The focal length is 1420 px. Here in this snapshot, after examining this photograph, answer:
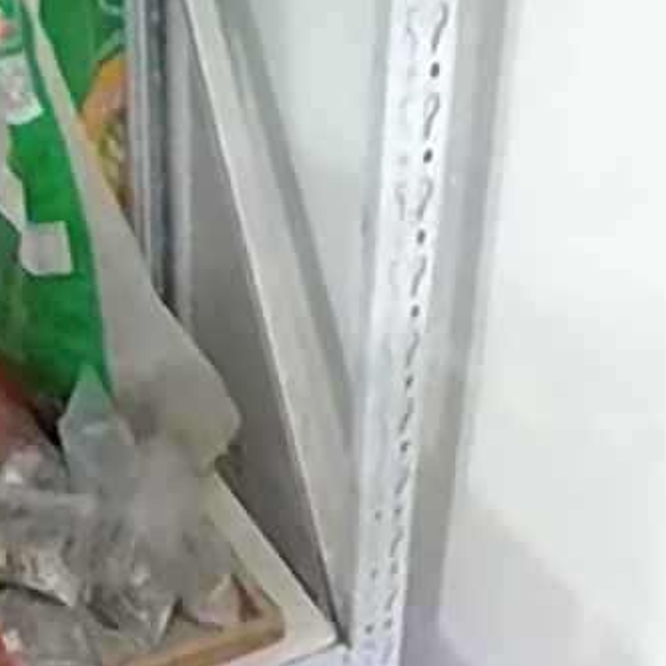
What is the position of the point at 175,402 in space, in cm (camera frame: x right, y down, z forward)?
(-14.5, 6.4, 129.8)

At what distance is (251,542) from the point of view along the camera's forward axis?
126.5 cm

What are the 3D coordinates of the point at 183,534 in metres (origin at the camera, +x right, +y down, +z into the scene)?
(-0.123, 0.166, 1.156)

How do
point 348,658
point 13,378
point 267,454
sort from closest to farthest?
point 348,658 < point 13,378 < point 267,454

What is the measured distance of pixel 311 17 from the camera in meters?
1.32

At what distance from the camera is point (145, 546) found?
1.15 meters

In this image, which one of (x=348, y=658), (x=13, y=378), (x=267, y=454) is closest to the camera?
(x=348, y=658)

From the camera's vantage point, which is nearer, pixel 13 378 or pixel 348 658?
pixel 348 658

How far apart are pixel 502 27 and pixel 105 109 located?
1.632 ft

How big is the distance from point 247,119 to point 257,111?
0.01 metres

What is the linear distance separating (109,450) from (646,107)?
0.48 meters

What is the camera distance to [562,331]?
102.3 cm

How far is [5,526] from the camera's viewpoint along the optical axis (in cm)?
114.8

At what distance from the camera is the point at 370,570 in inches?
44.24

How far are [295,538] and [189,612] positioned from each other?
43.1cm

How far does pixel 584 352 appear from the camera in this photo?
1.01m

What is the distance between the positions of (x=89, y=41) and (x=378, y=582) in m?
0.57

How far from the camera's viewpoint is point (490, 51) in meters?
1.03

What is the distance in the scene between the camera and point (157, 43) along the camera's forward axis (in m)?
1.36

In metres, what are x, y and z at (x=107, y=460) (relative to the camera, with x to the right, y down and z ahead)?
(-0.176, 0.100, 1.101)

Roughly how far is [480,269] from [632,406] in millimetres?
172
